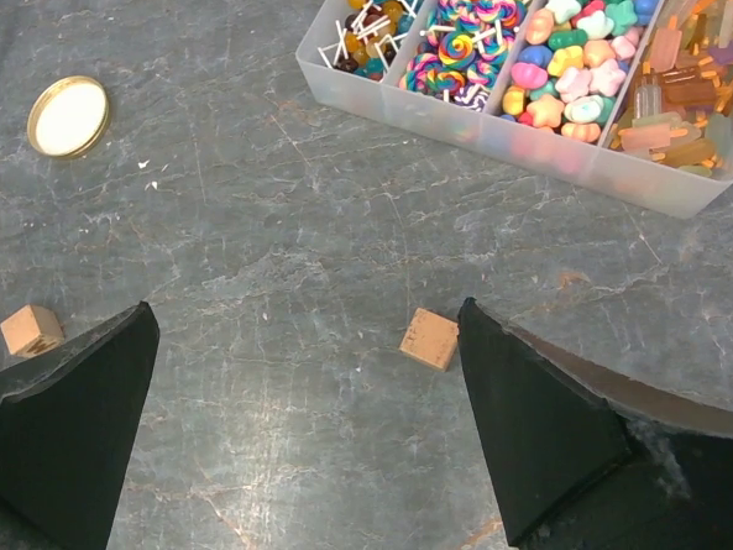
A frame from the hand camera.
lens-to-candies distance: 36.4 cm
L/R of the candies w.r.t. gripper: right
